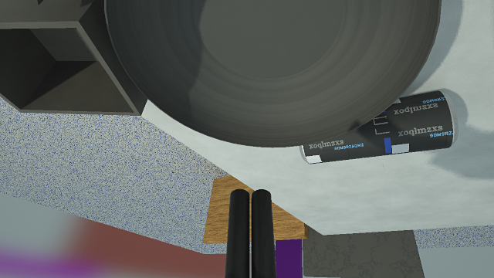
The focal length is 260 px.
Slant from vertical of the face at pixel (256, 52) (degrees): 90
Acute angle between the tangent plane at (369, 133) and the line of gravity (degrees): 40
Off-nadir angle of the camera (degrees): 57
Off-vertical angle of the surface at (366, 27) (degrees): 56
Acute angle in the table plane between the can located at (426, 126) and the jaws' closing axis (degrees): 25
